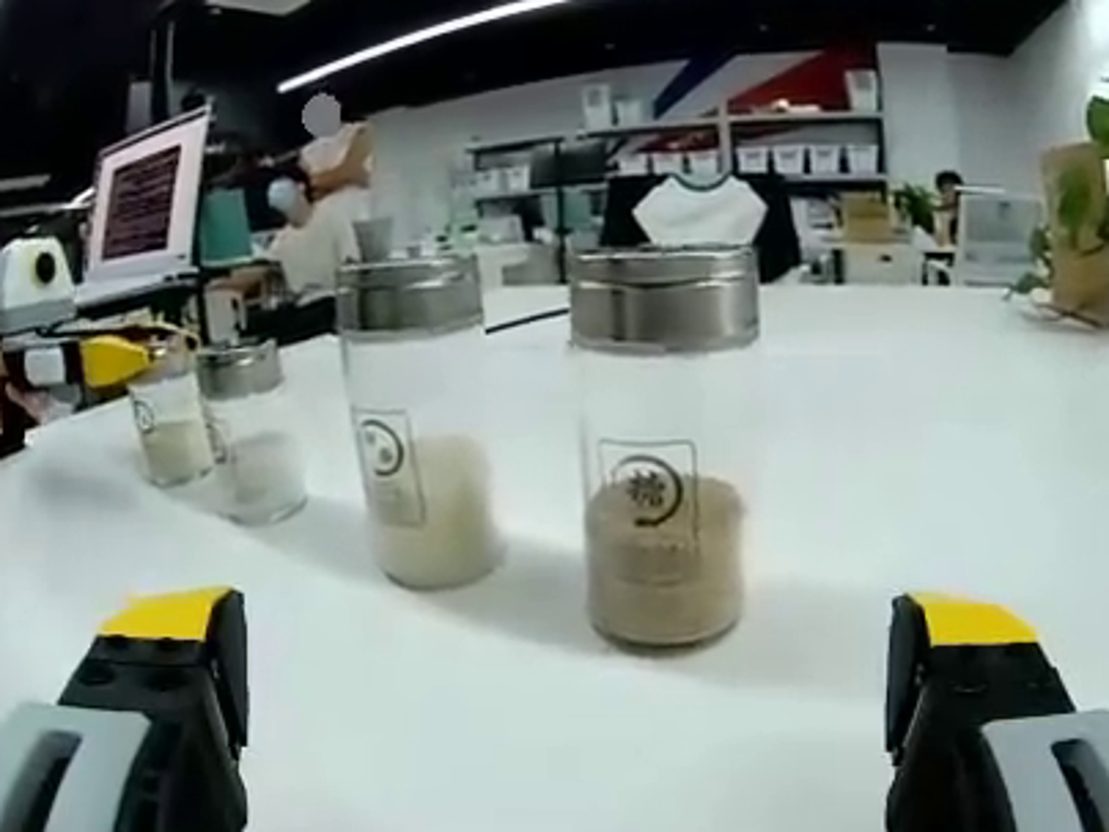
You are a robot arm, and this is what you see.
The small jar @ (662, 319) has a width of 0.046 metres.
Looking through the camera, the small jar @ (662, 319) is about 0.138 metres away.
